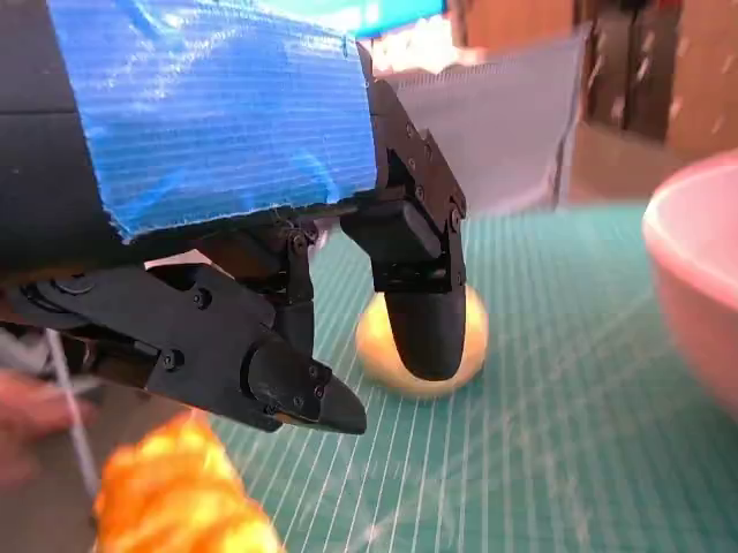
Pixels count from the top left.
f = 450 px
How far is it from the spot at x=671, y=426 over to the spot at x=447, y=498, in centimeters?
About 11.3cm
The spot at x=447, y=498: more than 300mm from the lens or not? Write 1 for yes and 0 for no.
0
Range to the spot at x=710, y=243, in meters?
About 0.243m
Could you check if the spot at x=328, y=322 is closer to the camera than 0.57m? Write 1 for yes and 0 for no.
1
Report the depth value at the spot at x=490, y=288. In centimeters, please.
About 34.8cm
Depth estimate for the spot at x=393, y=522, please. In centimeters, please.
About 19.8cm
